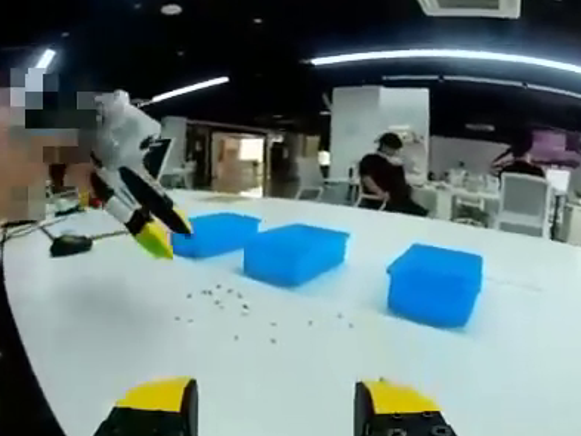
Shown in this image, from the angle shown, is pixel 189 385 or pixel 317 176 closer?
pixel 189 385

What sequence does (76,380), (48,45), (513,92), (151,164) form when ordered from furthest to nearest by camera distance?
(513,92)
(48,45)
(151,164)
(76,380)

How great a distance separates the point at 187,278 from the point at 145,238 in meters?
0.143

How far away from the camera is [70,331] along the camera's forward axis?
0.853 ft

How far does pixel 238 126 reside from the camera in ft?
15.174

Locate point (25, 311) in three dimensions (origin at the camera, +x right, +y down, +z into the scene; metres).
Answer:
(-0.338, 0.115, 0.279)

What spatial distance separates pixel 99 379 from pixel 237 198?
3.920 feet

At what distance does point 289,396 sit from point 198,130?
4872mm

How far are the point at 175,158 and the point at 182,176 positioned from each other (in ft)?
1.041

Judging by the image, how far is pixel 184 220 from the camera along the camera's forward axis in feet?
1.287

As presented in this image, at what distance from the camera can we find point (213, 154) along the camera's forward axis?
4674mm

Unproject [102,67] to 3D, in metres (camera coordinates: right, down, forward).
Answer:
(-2.793, -2.346, 3.706)

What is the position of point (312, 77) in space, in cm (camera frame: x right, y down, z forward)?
(36.6, -222.1, 457.9)

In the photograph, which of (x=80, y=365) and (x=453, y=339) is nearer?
(x=80, y=365)

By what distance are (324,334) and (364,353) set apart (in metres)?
0.051

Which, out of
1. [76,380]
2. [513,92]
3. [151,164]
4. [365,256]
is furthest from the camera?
[513,92]

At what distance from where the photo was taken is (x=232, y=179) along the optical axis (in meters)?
4.736

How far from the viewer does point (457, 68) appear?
3785 mm

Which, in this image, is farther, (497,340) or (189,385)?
(497,340)

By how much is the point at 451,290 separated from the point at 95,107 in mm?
448

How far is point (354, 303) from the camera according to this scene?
0.384 metres

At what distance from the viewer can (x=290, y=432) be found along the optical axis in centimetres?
17.5

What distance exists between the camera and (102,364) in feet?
0.727
